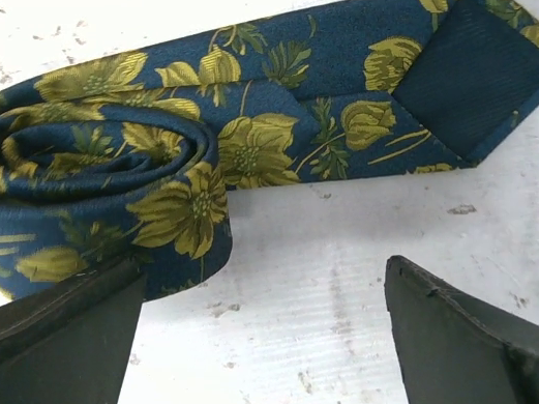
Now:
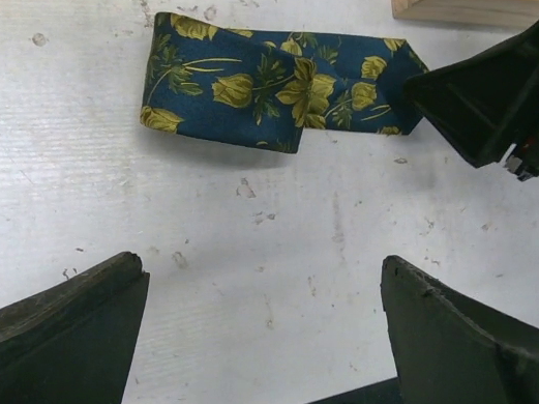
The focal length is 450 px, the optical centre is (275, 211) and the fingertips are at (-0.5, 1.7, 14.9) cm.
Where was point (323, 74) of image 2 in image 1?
[270, 112]
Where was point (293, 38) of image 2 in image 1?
[218, 45]
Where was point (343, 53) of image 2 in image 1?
[324, 46]
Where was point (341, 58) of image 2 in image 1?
[320, 57]
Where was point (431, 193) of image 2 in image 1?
[527, 256]
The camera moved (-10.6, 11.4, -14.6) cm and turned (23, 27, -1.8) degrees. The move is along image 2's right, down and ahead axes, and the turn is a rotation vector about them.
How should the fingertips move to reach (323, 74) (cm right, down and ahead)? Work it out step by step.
Match in image 1: (270, 112)
Lens distortion: small
Corrected for the turn = (270, 112) rotated by (-23, -27, 1.8) degrees = (38, 294)
Parallax in x = 38 − 323 = -285 px
Pixels from centre = 38 − 275 = -237 px
Depth = (focal length × move right − pixels from centre × move ahead) / parallax = (450 × (-10.6) − (-237) × (-14.6)) / (-285) = (-4770 − 3460.2) / (-285) = -8230.2 / (-285) = 28.9 cm
Right of the camera = (x − centre x) × depth / focal length = (323 − 275) × 28.9 / 450 = 3.1 cm
Down from the camera = (y − centre y) × depth / focal length = (74 − 211) × 28.9 / 450 = -8.8 cm
Offset = (right, down, depth) − fingertips = (3.1, -8.8, 28.9) − (-0.5, 1.7, 14.9) = (3.6, -10.5, 14.0) cm
Between the fingers? no
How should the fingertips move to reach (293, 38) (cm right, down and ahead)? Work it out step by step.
Match in image 1: (218, 45)
Lens distortion: small
Corrected for the turn = (218, 45) rotated by (-23, -27, 1.8) degrees = (-17, 218)
Parallax in x = -17 − 293 = -310 px
Pixels from centre = -17 − 275 = -292 px
Depth = (focal length × move right − pixels from centre × move ahead) / parallax = (450 × (-10.6) − (-292) × (-14.6)) / (-310) = (-4770 − 4263.2) / (-310) = -9033.2 / (-310) = 29.1 cm
Right of the camera = (x − centre x) × depth / focal length = (293 − 275) × 29.1 / 450 = 1.2 cm
Down from the camera = (y − centre y) × depth / focal length = (38 − 211) × 29.1 / 450 = -11.2 cm
Offset = (right, down, depth) − fingertips = (1.2, -11.2, 29.1) − (-0.5, 1.7, 14.9) = (1.7, -12.9, 14.2) cm
Between the fingers? no
